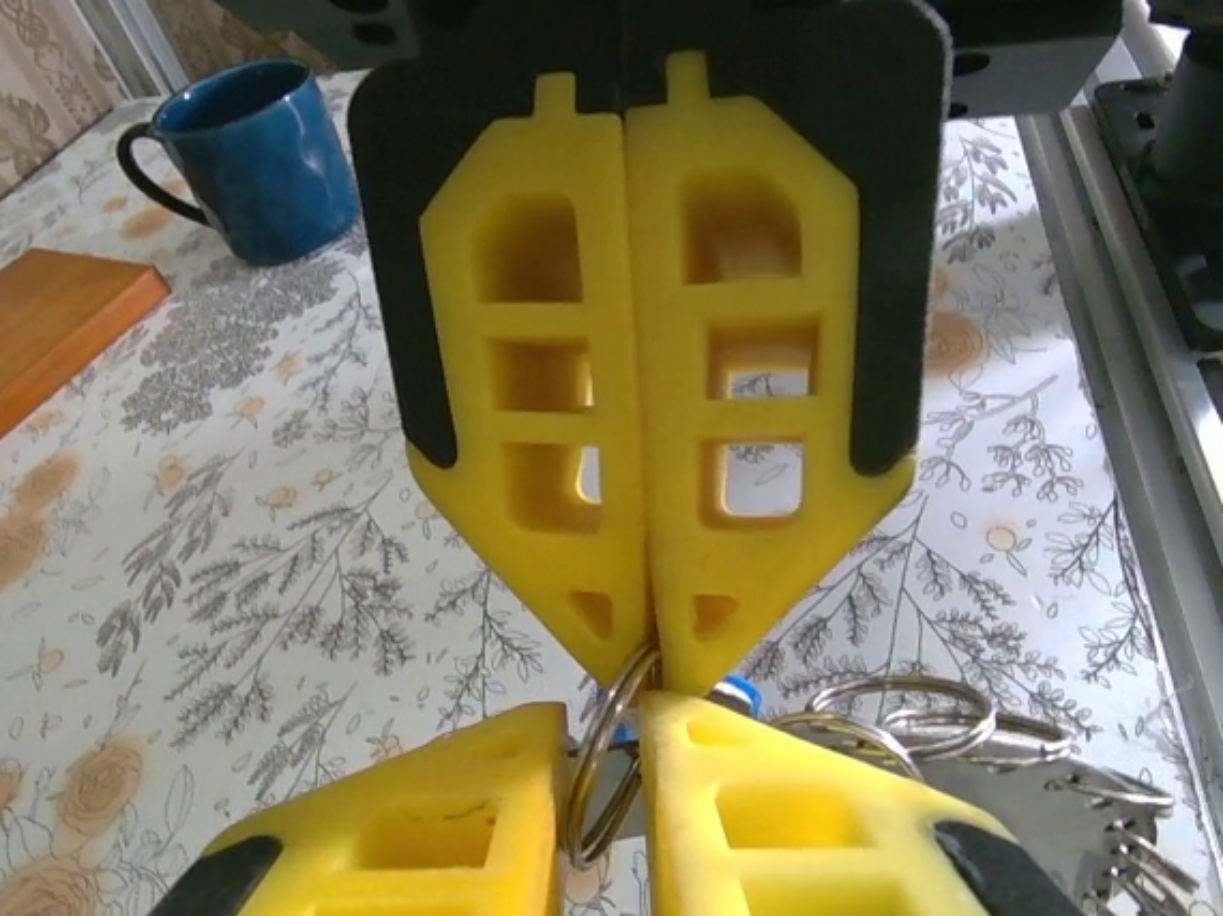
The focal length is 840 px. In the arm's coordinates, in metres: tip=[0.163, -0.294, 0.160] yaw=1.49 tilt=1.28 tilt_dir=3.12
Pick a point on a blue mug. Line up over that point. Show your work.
Blue mug: at (249, 136)
Where the gripper would land: (604, 738)
Offset right in the image ≈ -0.187 m
Offset up in the image ≈ 0.364 m
Image right, in the arm's axes = (cos(yaw), sin(yaw)) = (cos(1.49), sin(1.49)) = (0.081, 0.997)
Image up, in the arm's axes = (-sin(yaw), cos(yaw)) = (-0.997, 0.081)
Move = offset right × image right + offset up × image up = -0.187 × (0.081, 0.997) + 0.364 × (-0.997, 0.081) = (-0.378, -0.157) m
Target = tip + move = (0.163, -0.294) + (-0.378, -0.157) = (-0.215, -0.451) m
Length of the move = √((-0.378)² + (-0.157)²) = 0.409 m
Lined up already (within 0.02 m)? 0.409 ≥ 0.02, so no
